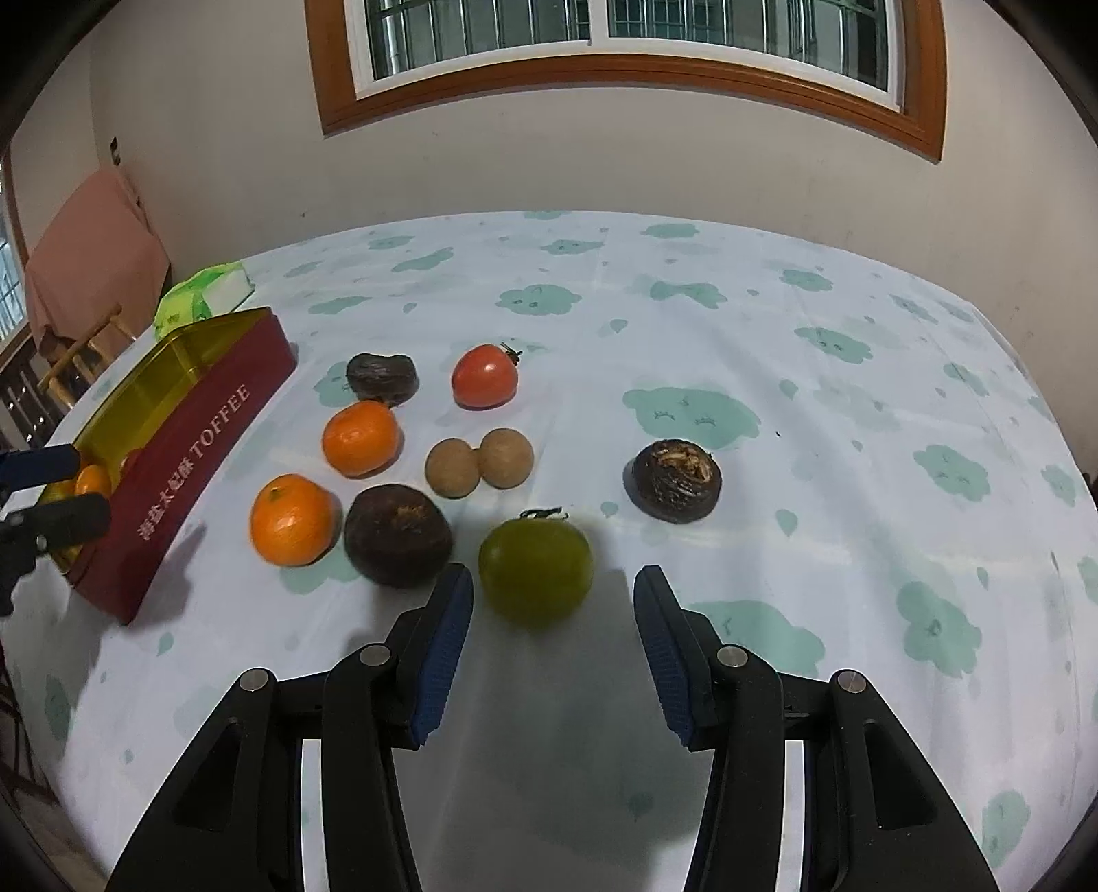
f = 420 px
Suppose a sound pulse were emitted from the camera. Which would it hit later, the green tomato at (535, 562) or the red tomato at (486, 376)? The red tomato
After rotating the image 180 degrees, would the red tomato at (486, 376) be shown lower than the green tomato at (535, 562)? Yes
